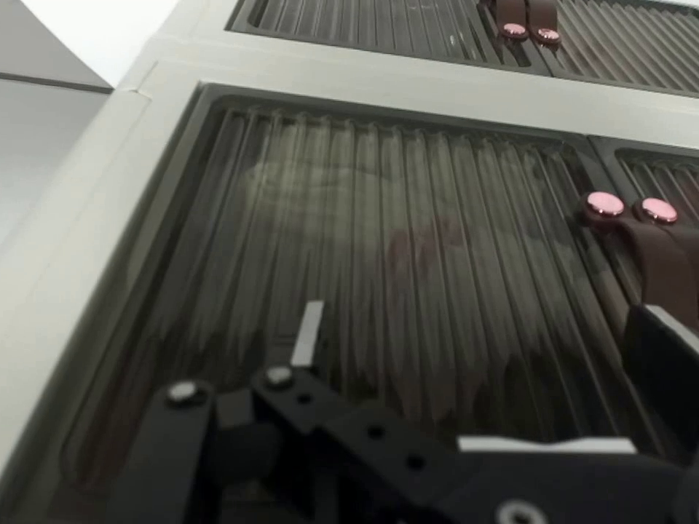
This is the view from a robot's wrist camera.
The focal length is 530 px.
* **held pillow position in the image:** Can't see any held pillow.
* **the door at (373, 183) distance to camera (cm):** 23
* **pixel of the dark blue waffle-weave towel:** Not visible.
